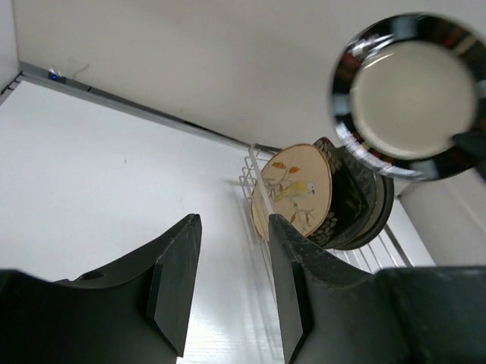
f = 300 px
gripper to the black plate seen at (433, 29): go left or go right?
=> right
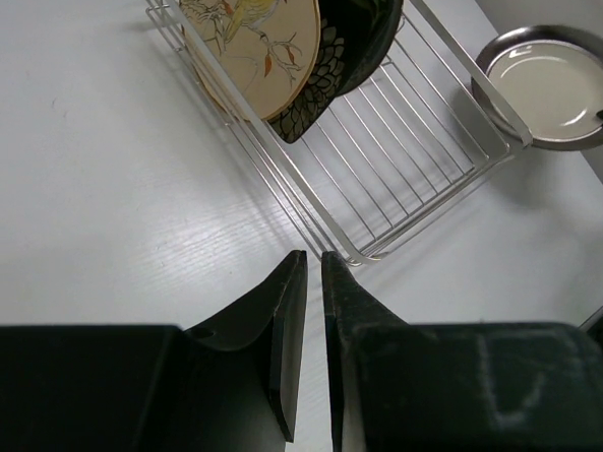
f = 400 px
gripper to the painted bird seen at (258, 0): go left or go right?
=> left
